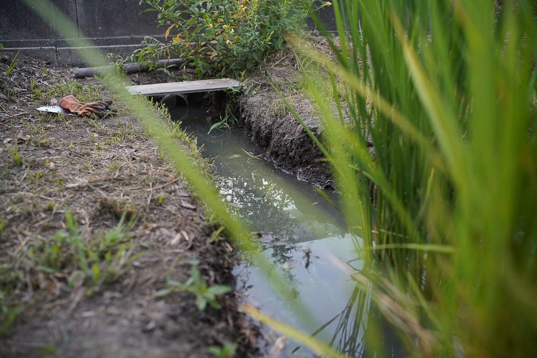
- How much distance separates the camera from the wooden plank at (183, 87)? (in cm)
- 217.6 cm
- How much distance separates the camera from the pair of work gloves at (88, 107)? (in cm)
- 165.4 cm
